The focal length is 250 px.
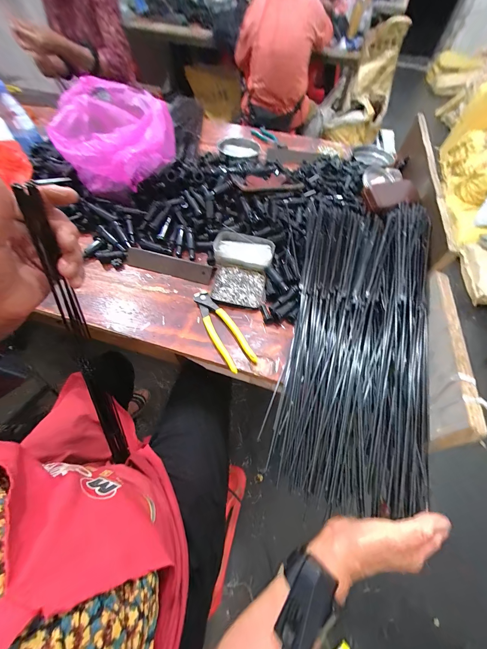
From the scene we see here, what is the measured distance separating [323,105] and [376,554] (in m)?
2.314

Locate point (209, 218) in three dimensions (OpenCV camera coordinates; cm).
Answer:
(-7.2, -22.5, 53.0)

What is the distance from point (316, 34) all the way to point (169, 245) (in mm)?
1507

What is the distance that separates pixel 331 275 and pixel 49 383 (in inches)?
46.77

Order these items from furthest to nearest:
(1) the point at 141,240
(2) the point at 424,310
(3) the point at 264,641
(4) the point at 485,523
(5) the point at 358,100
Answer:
(5) the point at 358,100 → (4) the point at 485,523 → (1) the point at 141,240 → (2) the point at 424,310 → (3) the point at 264,641

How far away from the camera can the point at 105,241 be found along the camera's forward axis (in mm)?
519

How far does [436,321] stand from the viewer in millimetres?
390

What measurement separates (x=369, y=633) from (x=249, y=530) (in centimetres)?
41.4

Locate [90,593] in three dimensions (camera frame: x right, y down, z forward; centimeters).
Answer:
(-10.5, 18.4, 17.1)

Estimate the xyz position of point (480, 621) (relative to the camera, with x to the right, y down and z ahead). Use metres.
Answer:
(0.698, 0.874, 0.734)

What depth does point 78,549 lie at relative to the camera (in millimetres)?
199

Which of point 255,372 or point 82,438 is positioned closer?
point 255,372

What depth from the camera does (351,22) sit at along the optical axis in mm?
1467

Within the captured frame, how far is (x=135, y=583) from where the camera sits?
21.2 centimetres

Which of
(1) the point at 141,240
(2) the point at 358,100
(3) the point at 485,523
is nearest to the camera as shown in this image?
(1) the point at 141,240

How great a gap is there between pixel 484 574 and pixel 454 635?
0.640 ft

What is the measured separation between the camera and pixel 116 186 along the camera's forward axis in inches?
21.25

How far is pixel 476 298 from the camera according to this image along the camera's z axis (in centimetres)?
134.7

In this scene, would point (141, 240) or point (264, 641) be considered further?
point (141, 240)

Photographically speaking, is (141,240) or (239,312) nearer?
(239,312)

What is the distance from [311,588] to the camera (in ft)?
0.748

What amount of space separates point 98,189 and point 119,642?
2.214 ft

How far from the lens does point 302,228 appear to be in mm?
529
